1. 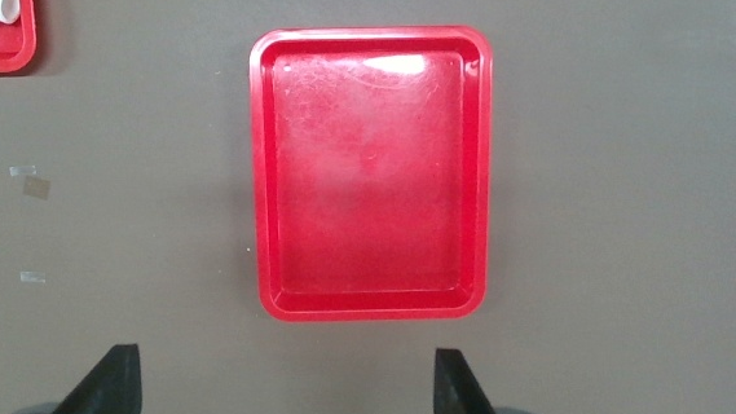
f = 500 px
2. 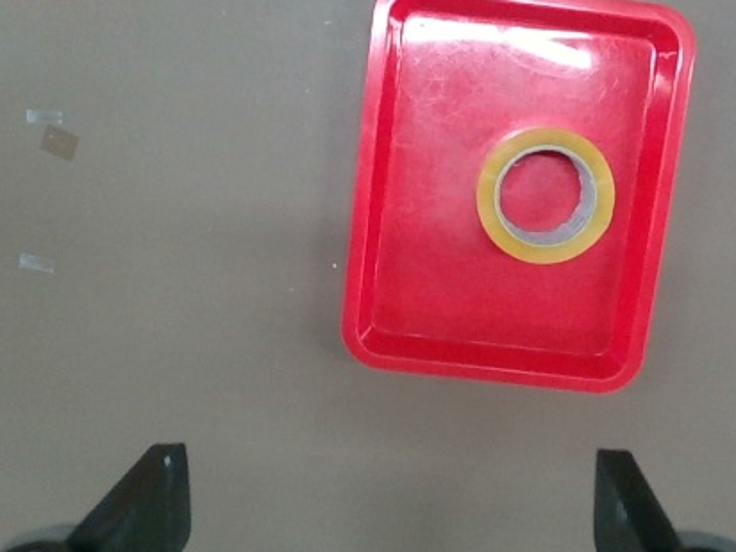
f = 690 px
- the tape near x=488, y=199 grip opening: 11 centimeters
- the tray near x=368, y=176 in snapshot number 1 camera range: 59 centimeters
